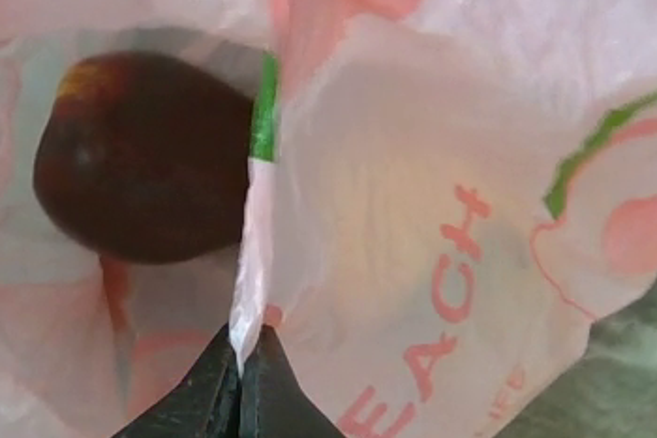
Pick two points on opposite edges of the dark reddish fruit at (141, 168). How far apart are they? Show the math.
Actual size ~ 7.4 cm
Edge pixels: (128, 262), (159, 52)
Size in the image = sqrt((159 - 128)**2 + (262 - 52)**2) = 212 px
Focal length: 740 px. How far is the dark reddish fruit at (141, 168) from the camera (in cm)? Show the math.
Depth = focal length * actual size / size in the image = 740 * 7.4 / 212 = 25.8 cm
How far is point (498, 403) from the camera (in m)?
0.22
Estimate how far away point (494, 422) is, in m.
0.22
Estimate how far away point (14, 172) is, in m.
0.29
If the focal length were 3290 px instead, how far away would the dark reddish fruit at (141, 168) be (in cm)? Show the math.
Depth = focal length * actual size / size in the image = 3290 * 7.4 / 212 = 114.8 cm
